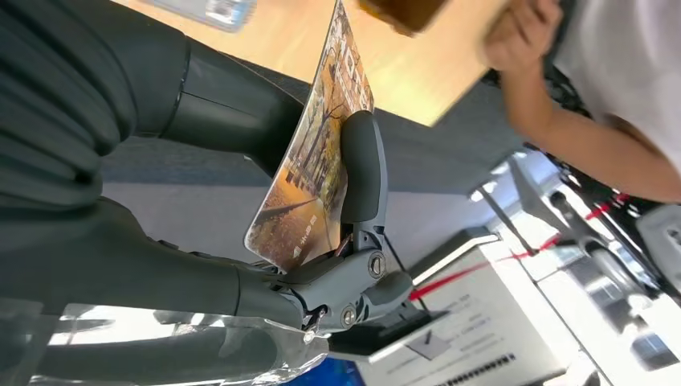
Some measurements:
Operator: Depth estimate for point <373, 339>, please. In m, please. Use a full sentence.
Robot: The scene depth at point <373, 339> is 1.135 m.
